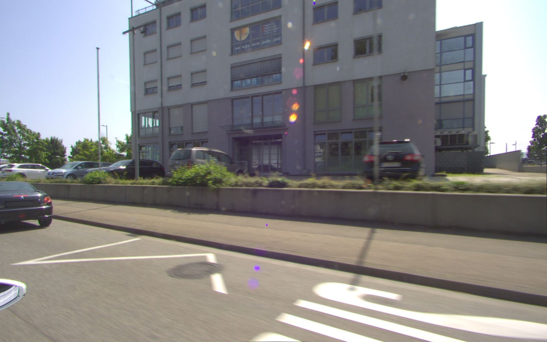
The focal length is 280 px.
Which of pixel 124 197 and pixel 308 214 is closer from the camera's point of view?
pixel 308 214

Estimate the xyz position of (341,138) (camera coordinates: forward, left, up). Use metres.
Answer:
(20.69, -5.00, 2.72)

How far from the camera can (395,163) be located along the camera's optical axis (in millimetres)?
8080

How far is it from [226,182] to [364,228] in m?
5.41

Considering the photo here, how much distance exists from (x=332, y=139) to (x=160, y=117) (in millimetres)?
17246

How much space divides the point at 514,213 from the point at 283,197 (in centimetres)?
558

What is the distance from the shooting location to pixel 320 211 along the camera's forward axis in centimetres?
813

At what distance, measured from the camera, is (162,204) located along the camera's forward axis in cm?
1177

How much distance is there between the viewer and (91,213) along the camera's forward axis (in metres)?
10.5

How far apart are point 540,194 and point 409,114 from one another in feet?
44.7

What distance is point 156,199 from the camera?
12.0 m

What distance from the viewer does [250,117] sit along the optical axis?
23952 mm

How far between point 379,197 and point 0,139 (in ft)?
168

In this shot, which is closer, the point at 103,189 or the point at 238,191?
the point at 238,191

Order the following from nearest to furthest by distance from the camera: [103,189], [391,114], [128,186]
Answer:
[128,186]
[103,189]
[391,114]

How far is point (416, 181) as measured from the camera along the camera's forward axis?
744 centimetres

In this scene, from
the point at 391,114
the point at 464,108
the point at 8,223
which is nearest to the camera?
the point at 8,223

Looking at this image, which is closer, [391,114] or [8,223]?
[8,223]

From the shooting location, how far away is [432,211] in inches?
264

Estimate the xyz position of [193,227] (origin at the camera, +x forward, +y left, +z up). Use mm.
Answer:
(7585, 2183, -1348)

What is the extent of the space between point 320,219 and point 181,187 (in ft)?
19.5

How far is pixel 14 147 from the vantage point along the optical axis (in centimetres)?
3839

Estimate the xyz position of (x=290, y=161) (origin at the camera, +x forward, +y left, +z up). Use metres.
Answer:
(22.25, -1.32, 1.12)
